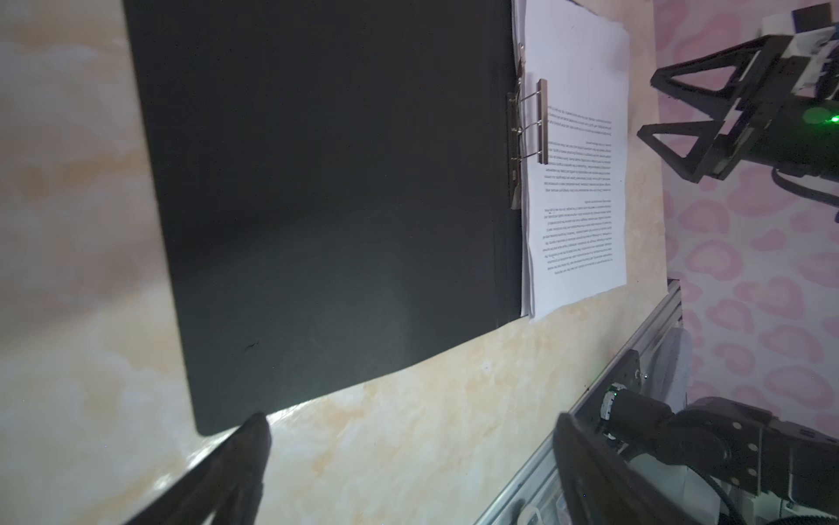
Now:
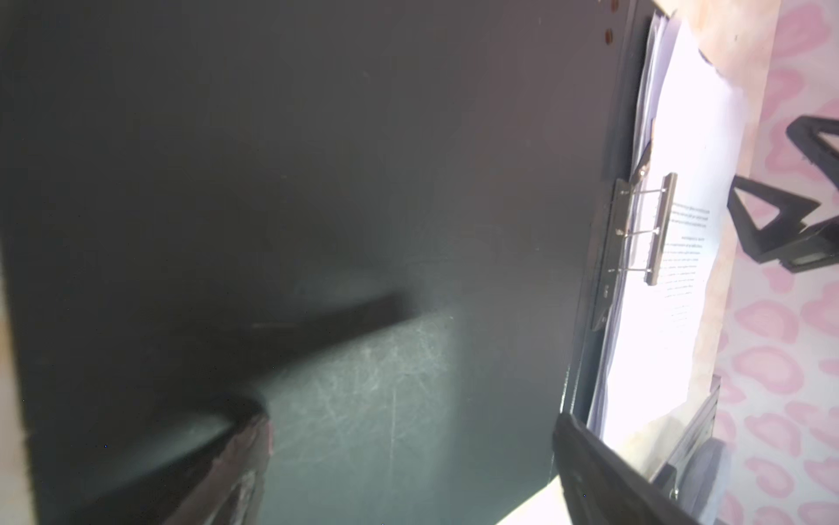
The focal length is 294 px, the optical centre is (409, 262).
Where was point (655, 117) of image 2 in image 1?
[524, 44]
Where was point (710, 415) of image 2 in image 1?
[675, 315]
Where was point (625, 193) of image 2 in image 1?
[513, 100]
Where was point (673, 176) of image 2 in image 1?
[542, 81]
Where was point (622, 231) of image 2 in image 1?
[515, 128]
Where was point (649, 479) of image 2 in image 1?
[611, 362]
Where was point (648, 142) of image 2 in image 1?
[520, 61]
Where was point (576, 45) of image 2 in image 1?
out of view
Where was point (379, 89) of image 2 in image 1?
[305, 32]
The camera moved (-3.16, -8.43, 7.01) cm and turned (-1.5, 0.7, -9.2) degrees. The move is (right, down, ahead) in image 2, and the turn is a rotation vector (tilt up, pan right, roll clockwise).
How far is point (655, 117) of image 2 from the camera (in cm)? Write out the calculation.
In image 1: (524, 44)
Lens distortion: small, but non-square pixels can throw off triangulation
Depth ≈ 19.5 cm
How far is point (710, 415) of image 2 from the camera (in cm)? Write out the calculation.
In image 1: (675, 315)
Lens distortion: small, but non-square pixels can throw off triangulation
Depth ≈ 49.4 cm
